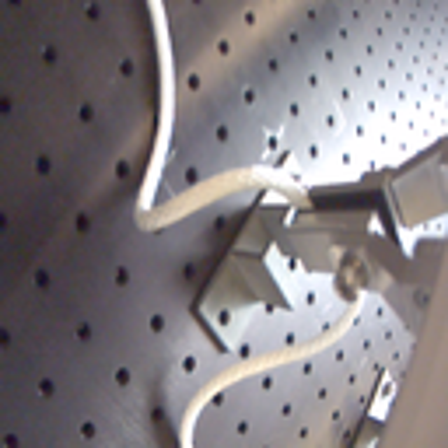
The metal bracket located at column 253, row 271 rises 3 cm from the work surface.
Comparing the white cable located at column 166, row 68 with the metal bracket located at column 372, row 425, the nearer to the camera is the white cable.
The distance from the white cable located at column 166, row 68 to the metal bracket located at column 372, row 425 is 26 cm.
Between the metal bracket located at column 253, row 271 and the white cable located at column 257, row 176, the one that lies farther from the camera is the metal bracket.
